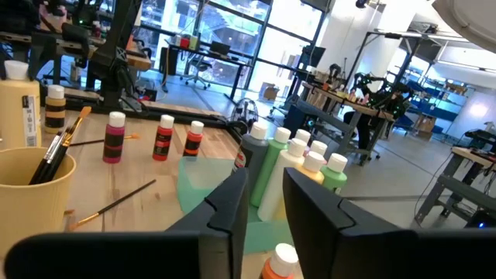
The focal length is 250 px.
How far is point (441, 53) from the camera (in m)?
5.015
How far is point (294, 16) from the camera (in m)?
4.905
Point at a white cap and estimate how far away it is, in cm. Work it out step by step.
Position in the image: (283, 263)
Edge pixels: (273, 255), (295, 265)
Size in pixels = √((295 − 273)² + (265 − 255)²) = 24 px
Real size ≈ 2.5 cm
Distance from the camera = focal length × real size / size in pixels = 250 × 2.5 / 24 = 26.0 cm
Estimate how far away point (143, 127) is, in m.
0.692
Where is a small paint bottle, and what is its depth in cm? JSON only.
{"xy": [116, 129], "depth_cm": 47.1}
